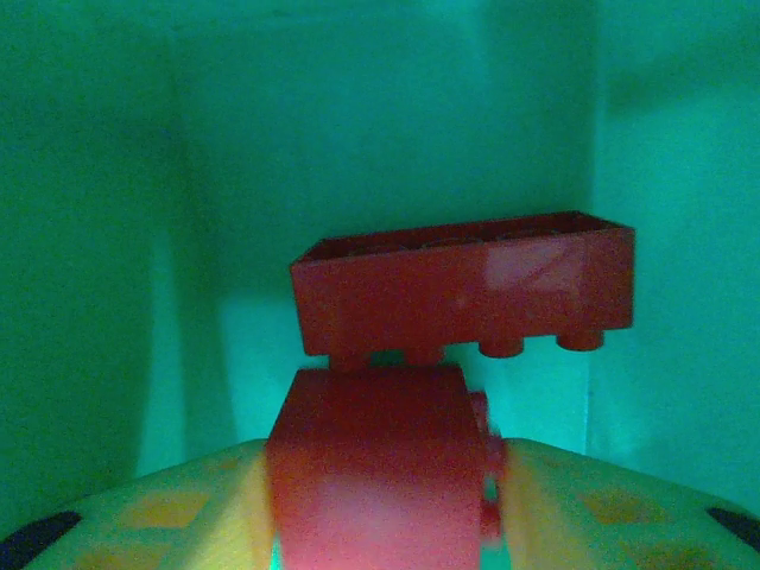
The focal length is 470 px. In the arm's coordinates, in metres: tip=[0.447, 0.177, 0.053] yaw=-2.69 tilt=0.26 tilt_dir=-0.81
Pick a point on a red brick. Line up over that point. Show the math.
Red brick: pixel (368, 438)
Going straight down, the gripper lands at: (388, 462)
Gap right in the image: about -0.002 m
Gap up in the image: about 0.009 m
Image right, in the arm's axes = (cos(yaw), sin(yaw)) = (cos(-2.69), sin(-2.69)) = (-0.900, -0.436)
Image up, in the arm's axes = (-sin(yaw), cos(yaw)) = (0.436, -0.900)
Move = gap right * image right + gap up * image up = -0.002 * (-0.900, -0.436) + 0.009 * (0.436, -0.900) = (0.006, -0.007) m
New position = tip + move = (0.447, 0.177) + (0.006, -0.007) = (0.453, 0.170) m
Length of the move = sqrt(0.006^2 + (-0.007)^2) = 0.009 m
Lined up before the move (within 0.02 m)? 0.009 < 0.02, so yes
